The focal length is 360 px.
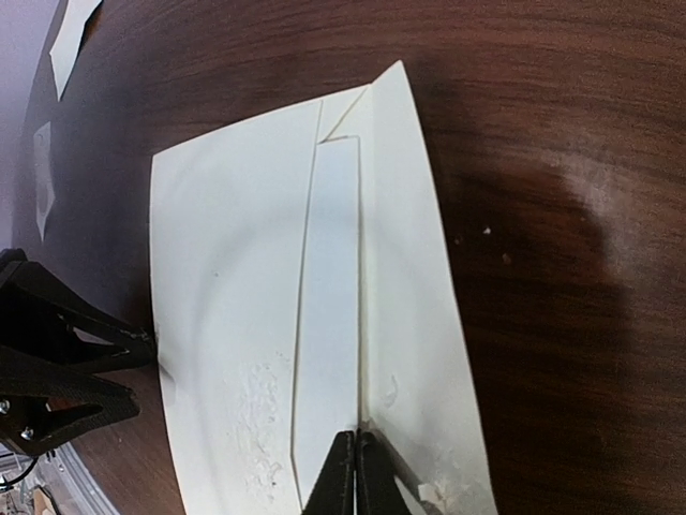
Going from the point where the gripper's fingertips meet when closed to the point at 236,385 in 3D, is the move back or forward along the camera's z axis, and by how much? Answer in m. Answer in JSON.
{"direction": "forward", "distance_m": 0.027}

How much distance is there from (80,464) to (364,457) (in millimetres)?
372

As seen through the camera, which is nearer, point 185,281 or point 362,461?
point 362,461

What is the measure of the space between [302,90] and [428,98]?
0.134 feet

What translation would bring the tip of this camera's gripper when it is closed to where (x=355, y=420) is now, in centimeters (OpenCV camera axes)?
(0.0, -0.8, 0.3)

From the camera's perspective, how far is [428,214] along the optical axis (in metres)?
0.09

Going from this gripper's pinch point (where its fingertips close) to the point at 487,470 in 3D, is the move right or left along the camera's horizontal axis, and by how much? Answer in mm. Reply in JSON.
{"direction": "right", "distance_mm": 33}

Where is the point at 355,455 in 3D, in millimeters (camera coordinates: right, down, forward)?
(2, 50, 82)

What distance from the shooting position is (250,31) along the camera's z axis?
11.6 cm

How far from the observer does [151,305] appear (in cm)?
14.9

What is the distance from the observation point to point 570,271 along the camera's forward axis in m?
0.07

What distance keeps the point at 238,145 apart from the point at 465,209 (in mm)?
79

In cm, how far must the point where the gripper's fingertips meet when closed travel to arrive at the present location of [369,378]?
2.2

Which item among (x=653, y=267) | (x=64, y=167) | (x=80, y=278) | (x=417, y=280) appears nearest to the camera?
(x=653, y=267)

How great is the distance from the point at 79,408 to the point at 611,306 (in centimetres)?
19.0

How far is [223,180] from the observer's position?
0.12 metres

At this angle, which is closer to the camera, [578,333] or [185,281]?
[578,333]

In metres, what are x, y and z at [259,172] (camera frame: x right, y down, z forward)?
(-0.028, -0.026, 0.112)

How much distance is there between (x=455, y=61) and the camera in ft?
0.26

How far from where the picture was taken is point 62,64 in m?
0.27

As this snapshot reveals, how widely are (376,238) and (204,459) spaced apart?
0.404 ft

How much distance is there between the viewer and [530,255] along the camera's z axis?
0.241 ft

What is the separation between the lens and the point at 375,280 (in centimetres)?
9.2

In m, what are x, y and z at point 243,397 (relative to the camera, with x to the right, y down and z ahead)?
(-0.036, 0.050, 0.117)

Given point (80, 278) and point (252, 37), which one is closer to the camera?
point (252, 37)

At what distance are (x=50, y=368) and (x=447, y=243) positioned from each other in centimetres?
14.4

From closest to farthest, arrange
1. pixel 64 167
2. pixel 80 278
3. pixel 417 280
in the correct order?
pixel 417 280, pixel 80 278, pixel 64 167
